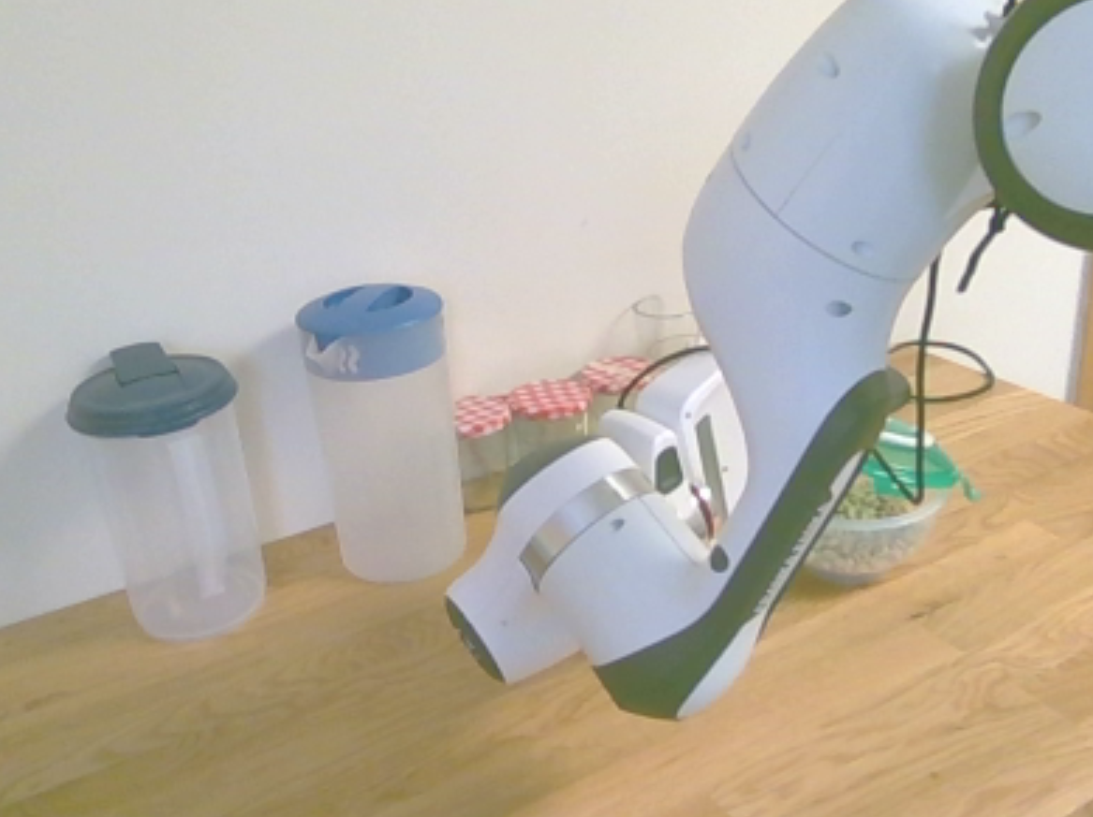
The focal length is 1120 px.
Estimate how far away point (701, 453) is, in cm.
79.0
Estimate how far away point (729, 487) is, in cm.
81.4
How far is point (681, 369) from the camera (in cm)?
79.3
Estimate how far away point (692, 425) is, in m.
0.771
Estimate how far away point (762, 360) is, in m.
0.510
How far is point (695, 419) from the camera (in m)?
0.770
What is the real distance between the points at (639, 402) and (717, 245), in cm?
29.3
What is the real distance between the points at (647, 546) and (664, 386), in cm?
17.2
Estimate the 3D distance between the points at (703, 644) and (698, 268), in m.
0.212
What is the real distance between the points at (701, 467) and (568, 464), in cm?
16.5
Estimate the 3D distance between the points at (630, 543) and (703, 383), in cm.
17.1
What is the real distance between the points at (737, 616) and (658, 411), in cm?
21.2
